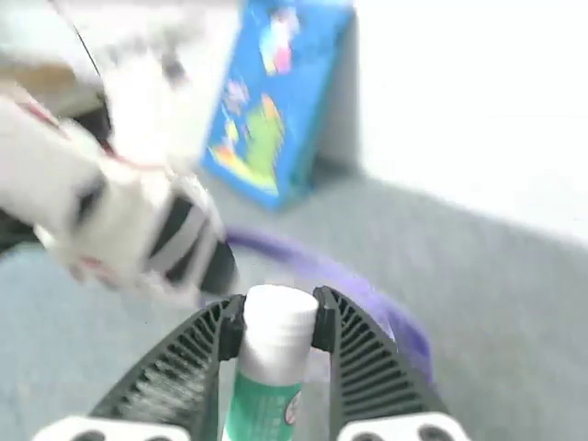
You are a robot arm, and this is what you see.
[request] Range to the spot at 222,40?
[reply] Roughly 64.2 cm.
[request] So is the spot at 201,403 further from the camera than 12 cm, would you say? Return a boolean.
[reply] False
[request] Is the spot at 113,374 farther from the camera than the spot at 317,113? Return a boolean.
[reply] False
